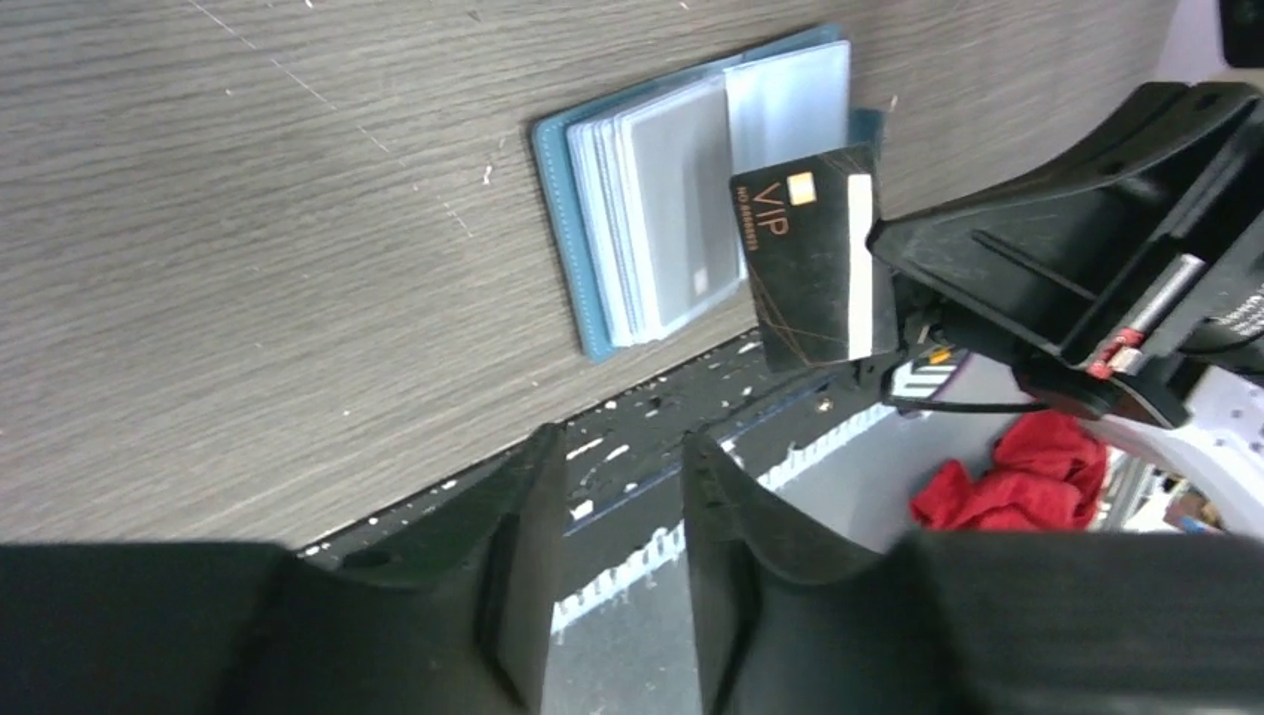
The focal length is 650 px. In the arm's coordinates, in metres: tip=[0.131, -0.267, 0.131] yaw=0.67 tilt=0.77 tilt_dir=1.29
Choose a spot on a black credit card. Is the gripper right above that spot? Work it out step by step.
Black credit card: at (813, 253)
Going straight down, the gripper lands at: (428, 300)
Offset right in the picture: about 0.129 m
Offset up in the picture: about 0.010 m
Picture right, in the arm's axes = (cos(yaw), sin(yaw)) = (cos(0.67), sin(0.67)) = (0.784, 0.621)
Picture up, in the arm's axes = (-sin(yaw), cos(yaw)) = (-0.621, 0.784)
Move = offset right * picture right + offset up * picture up = 0.129 * (0.784, 0.621) + 0.010 * (-0.621, 0.784) = (0.095, 0.088) m
Target = tip + move = (0.131, -0.267) + (0.095, 0.088) = (0.226, -0.179) m
Distance to move = sqrt(0.095^2 + 0.088^2) = 0.129 m
Lined up (within 0.02 m)? 0.129 >= 0.02, so no
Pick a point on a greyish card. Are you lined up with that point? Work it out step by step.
Greyish card: at (678, 194)
Going straight down, the gripper lands at: (428, 300)
Offset right in the picture: about 0.096 m
Offset up in the picture: about 0.030 m
Picture right, in the arm's axes = (cos(yaw), sin(yaw)) = (cos(0.67), sin(0.67)) = (0.784, 0.621)
Picture up, in the arm's axes = (-sin(yaw), cos(yaw)) = (-0.621, 0.784)
Move = offset right * picture right + offset up * picture up = 0.096 * (0.784, 0.621) + 0.030 * (-0.621, 0.784) = (0.057, 0.083) m
Target = tip + move = (0.131, -0.267) + (0.057, 0.083) = (0.188, -0.184) m
Distance to move = sqrt(0.057^2 + 0.083^2) = 0.101 m
Lined up (within 0.02 m)? 0.101 >= 0.02, so no
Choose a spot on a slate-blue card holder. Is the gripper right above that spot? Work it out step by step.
Slate-blue card holder: at (641, 224)
Going straight down, the gripper lands at: (428, 300)
Offset right in the picture: about 0.078 m
Offset up in the picture: about 0.021 m
Picture right, in the arm's axes = (cos(yaw), sin(yaw)) = (cos(0.67), sin(0.67)) = (0.784, 0.621)
Picture up, in the arm's axes = (-sin(yaw), cos(yaw)) = (-0.621, 0.784)
Move = offset right * picture right + offset up * picture up = 0.078 * (0.784, 0.621) + 0.021 * (-0.621, 0.784) = (0.048, 0.065) m
Target = tip + move = (0.131, -0.267) + (0.048, 0.065) = (0.179, -0.202) m
Distance to move = sqrt(0.048^2 + 0.065^2) = 0.081 m
Lined up (within 0.02 m)? 0.081 >= 0.02, so no
